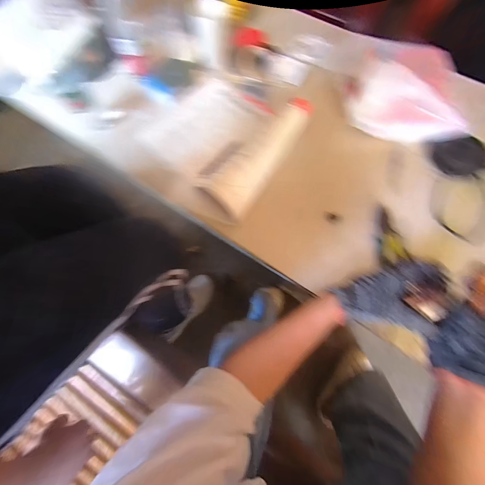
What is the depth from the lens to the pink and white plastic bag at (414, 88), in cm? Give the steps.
Edges: (349, 121), (467, 122)
Physical size across the view ≈ 28.8 cm
Size in pixels = sqrt((467 - 349)^2 + (122 - 121)^2) = 118 px
Focal length ≈ 230 px
Depth = focal length * physical size / size in pixels = 230 * 28.8 / 118 = 56.1 cm
